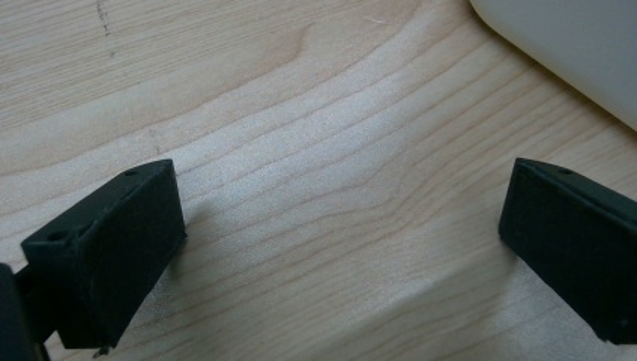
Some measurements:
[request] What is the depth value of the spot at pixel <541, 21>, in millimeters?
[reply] 114mm.
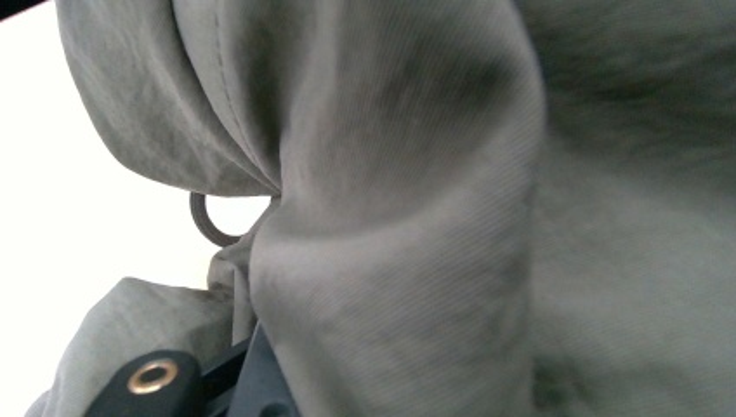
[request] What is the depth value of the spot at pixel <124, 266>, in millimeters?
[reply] 281mm.
